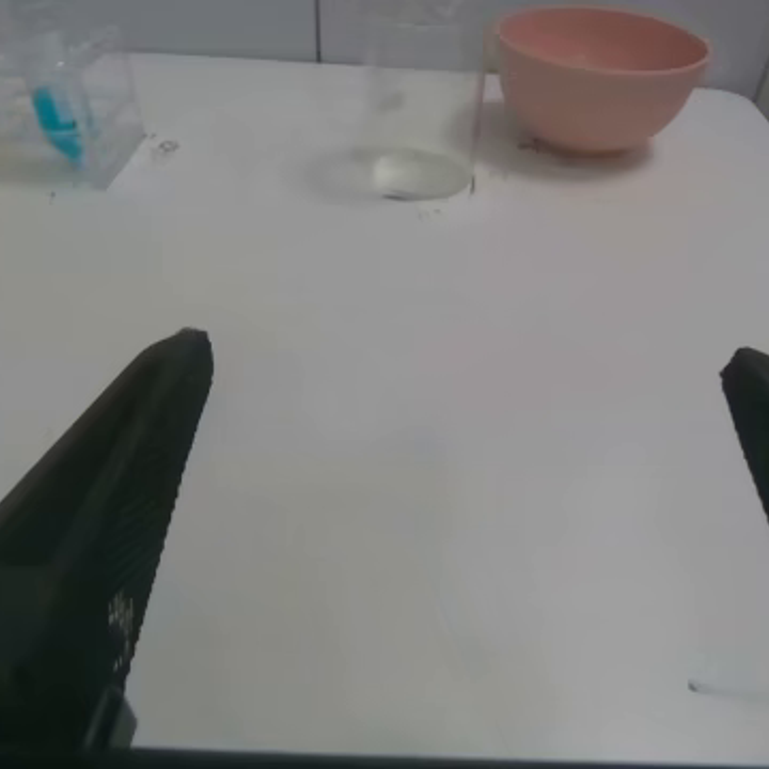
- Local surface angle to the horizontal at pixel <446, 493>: 0 deg
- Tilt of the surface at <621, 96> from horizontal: 70 deg
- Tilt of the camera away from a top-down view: 47 deg
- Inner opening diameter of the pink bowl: 14 cm
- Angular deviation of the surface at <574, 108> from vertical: 22 deg
